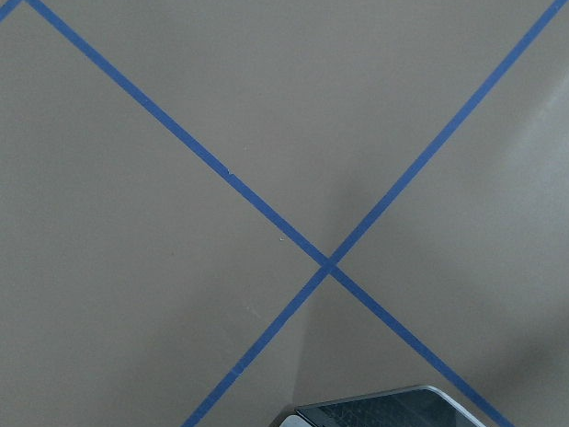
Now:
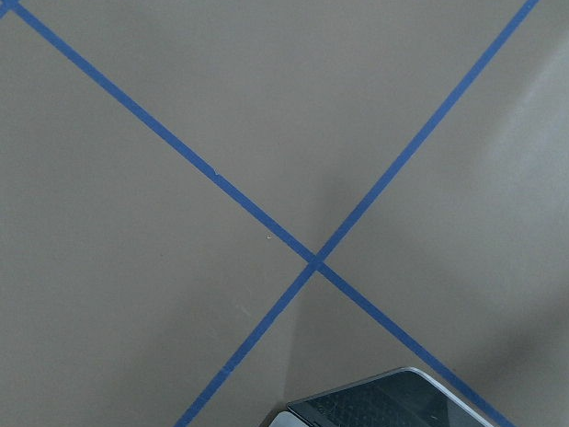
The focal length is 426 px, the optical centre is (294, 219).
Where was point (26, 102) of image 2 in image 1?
[37, 95]
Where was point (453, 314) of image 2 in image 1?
[467, 321]
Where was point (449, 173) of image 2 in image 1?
[467, 178]
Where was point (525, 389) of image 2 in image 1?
[537, 399]
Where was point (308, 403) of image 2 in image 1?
[318, 408]
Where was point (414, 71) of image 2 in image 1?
[434, 71]
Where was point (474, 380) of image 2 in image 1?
[486, 389]
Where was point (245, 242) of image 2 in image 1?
[258, 243]
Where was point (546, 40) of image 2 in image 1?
out of view
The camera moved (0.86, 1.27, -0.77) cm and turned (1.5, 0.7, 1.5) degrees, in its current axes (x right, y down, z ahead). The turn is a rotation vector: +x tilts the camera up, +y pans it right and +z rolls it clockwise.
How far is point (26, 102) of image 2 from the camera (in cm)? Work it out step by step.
In image 1: (37, 95)
Lens distortion: small
Without the rotation = (37, 95) rotated by (-1.5, -0.7, -1.5) degrees = (29, 113)
Parallax in y = 113 − 102 = 11 px
Pixels from centre = 113 − 219 = -106 px
Depth = (focal length × move down − pixels from centre × move ahead) ÷ parallax = (426 × 1.27 − (-106) × (-0.77)) ÷ 11 = (541.02 − 81.62) ÷ 11 = 459.4 ÷ 11 = 41.8 cm
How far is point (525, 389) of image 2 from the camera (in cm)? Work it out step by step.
In image 1: (537, 399)
Lens distortion: small
Without the rotation = (537, 399) rotated by (-1.5, -0.7, -1.5) degrees = (538, 405)
Parallax in y = 405 − 389 = 16 px
Pixels from centre = 405 − 219 = 186 px
Depth = (focal length × move down − pixels from centre × move ahead) ÷ parallax = (426 × 1.27 − 186 × (-0.77)) ÷ 16 = (541.02 − (-143.22)) ÷ 16 = 684.24 ÷ 16 = 42.8 cm
